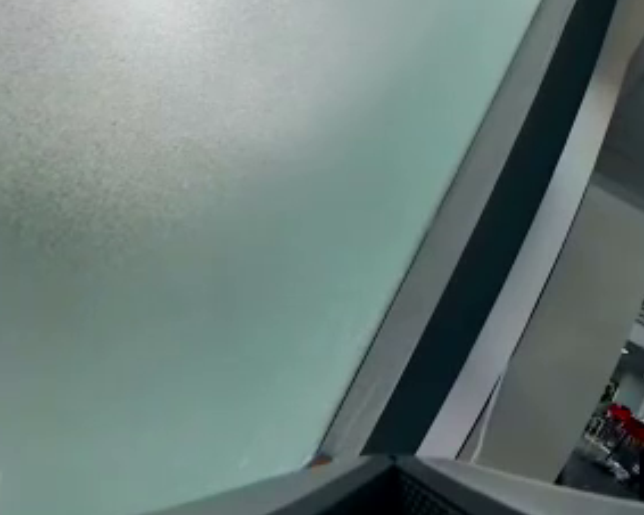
**Which of point (392, 481) and point (576, 263) is the camera farther from? Return JSON.**
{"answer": "point (576, 263)"}

**Who's farther from the camera here, point (374, 311) or point (485, 507)? Return JSON.**
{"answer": "point (374, 311)"}

**How far from the camera would you say point (572, 368) is (centimeters)? Return JSON.**
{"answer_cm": 107}

**How far is point (576, 263) away from point (485, 507) (centimeters)? Return JSON.**
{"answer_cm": 145}

**From this vantage point, how far off is point (374, 347) (centimeters)? Return JSON.**
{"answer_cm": 44}

